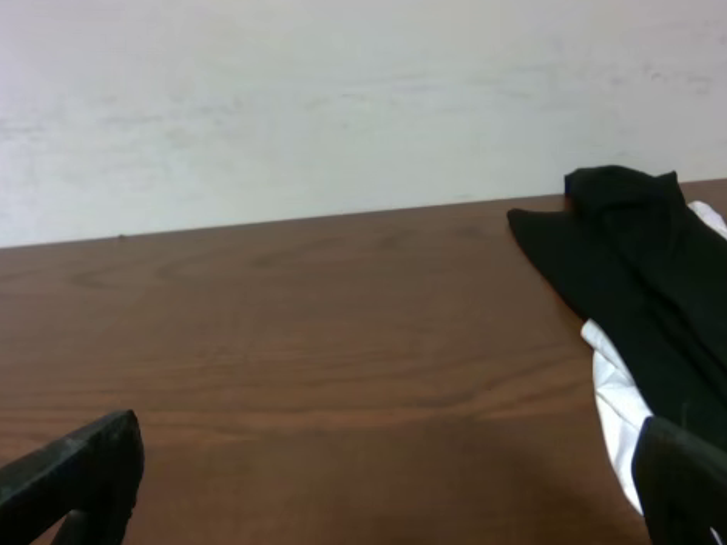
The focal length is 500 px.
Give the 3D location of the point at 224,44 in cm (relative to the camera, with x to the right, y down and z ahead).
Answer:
(-14.4, -23.9, 52.8)

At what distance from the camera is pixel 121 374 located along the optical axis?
40.1cm

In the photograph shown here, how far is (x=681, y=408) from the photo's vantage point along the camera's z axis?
29.2 cm

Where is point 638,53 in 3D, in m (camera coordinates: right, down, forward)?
(0.295, -0.235, 0.518)

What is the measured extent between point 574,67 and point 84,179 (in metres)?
0.575

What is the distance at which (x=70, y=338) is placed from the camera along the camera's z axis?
17.78 inches

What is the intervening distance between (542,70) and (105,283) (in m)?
0.518

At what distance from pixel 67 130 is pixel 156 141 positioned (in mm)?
99

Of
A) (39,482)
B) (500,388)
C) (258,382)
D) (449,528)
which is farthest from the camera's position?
(258,382)

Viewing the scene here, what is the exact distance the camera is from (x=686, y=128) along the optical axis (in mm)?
556

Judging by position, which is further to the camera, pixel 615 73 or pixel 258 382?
pixel 615 73

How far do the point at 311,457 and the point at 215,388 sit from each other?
10.5 centimetres

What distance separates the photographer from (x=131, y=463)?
0.095m

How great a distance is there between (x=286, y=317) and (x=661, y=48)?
0.481 metres

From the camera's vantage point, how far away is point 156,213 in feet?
2.051

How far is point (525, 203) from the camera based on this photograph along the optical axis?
0.592m

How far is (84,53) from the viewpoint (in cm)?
53.7

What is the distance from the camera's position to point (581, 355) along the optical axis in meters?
0.356

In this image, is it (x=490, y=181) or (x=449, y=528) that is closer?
(x=449, y=528)

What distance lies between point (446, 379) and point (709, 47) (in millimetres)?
472

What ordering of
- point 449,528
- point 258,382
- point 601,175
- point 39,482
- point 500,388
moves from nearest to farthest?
point 39,482
point 449,528
point 500,388
point 258,382
point 601,175

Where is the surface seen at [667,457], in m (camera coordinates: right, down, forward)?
(0.052, 0.032, 0.083)

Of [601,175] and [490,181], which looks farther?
[490,181]
